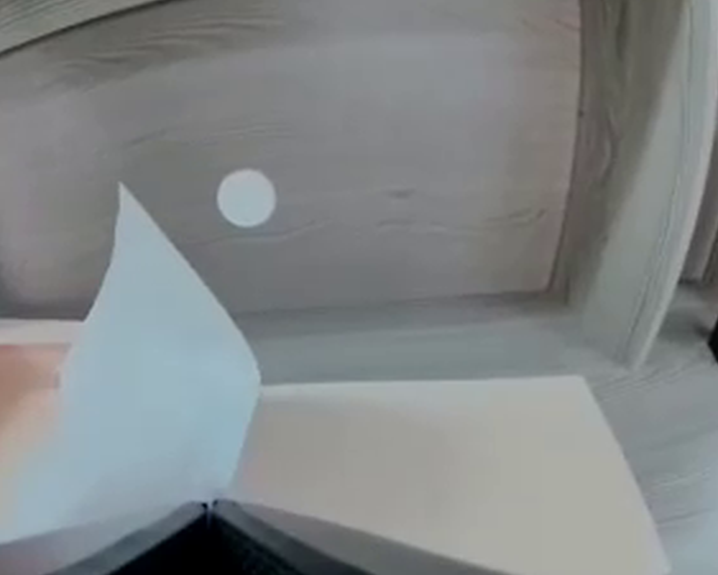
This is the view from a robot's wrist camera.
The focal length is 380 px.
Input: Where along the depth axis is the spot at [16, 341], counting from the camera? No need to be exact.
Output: 0.21 metres
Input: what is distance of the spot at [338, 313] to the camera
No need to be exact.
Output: 0.38 metres
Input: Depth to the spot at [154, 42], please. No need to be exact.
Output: 0.24 metres
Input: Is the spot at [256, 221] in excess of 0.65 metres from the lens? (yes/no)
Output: no
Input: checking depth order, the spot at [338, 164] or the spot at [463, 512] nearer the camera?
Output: the spot at [463, 512]
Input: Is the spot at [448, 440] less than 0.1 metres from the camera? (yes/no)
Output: no
